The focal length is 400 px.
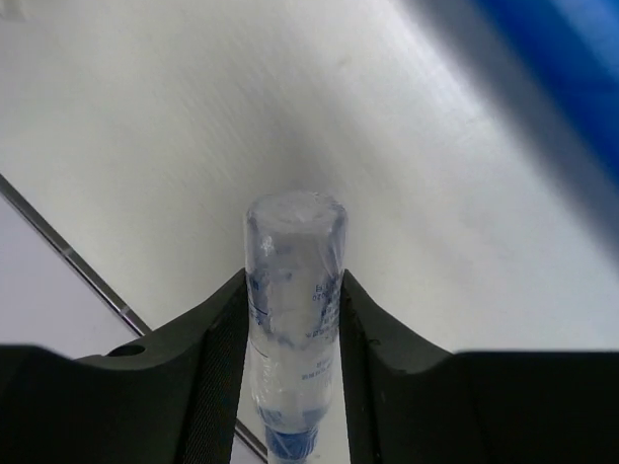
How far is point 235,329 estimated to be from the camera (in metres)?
0.11

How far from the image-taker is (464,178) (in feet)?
0.69

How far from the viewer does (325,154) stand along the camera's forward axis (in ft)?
0.70

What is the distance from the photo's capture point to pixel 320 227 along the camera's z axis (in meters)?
0.12

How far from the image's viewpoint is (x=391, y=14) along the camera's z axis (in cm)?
18.7

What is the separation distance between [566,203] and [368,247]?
0.351ft

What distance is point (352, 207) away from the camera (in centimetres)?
22.3

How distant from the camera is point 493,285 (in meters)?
0.23

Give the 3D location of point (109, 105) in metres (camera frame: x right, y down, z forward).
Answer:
(-0.112, -0.071, 0.222)

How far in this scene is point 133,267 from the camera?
0.847 ft

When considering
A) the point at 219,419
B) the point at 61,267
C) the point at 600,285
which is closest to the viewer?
the point at 219,419

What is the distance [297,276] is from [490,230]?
0.14m

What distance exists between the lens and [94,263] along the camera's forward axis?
0.857ft

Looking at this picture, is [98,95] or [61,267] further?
[61,267]

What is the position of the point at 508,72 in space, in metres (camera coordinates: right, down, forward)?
(0.095, -0.076, 0.188)

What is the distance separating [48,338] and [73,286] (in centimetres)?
5.6

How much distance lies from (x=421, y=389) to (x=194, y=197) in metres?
0.21

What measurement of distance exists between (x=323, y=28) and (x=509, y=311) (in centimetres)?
18.8

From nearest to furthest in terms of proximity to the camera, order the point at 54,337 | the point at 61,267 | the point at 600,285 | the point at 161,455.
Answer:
the point at 161,455
the point at 600,285
the point at 61,267
the point at 54,337

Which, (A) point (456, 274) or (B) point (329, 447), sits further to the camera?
(B) point (329, 447)

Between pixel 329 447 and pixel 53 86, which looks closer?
pixel 53 86

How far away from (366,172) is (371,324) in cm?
13.5

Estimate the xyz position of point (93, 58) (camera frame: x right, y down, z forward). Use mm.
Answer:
(-117, -94, 214)
